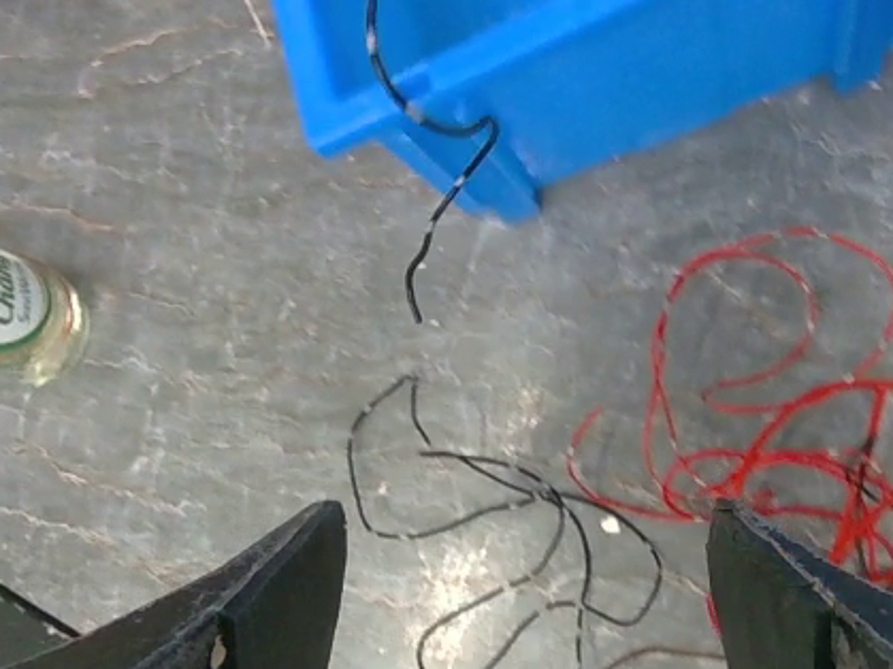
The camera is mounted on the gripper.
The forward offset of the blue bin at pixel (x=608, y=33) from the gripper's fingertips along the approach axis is 15.5 cm.
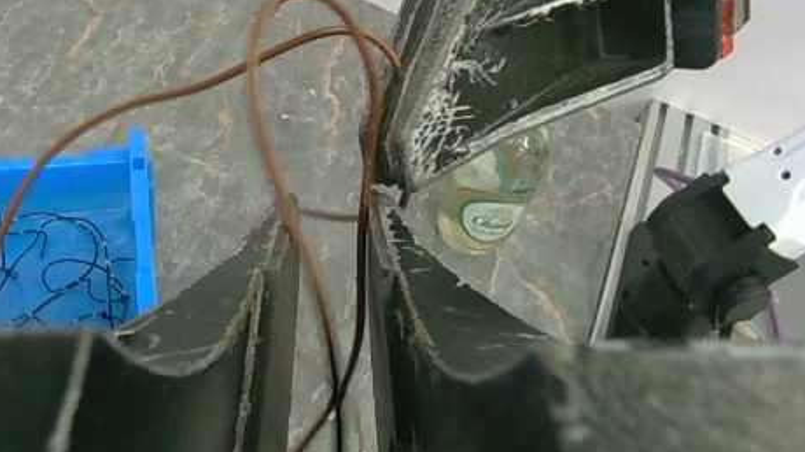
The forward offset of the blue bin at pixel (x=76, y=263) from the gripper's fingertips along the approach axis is 16.7 cm.
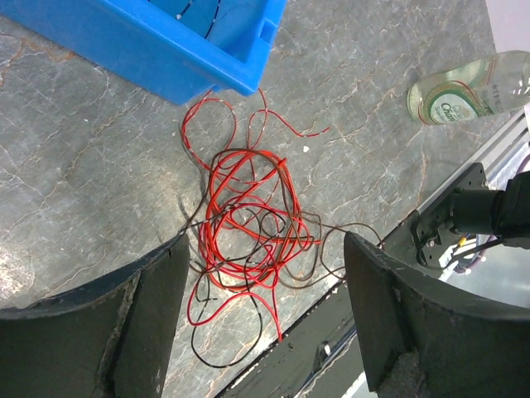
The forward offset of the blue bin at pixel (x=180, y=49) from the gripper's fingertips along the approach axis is 7.5 cm.
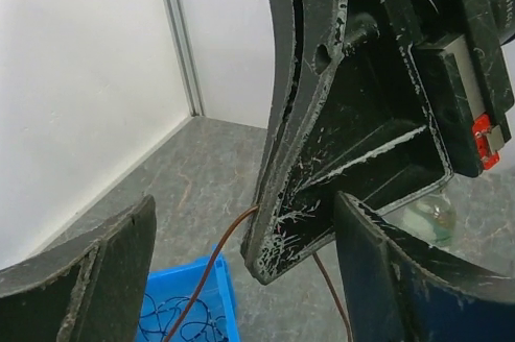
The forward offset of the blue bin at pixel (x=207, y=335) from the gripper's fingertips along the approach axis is 8.1 cm.
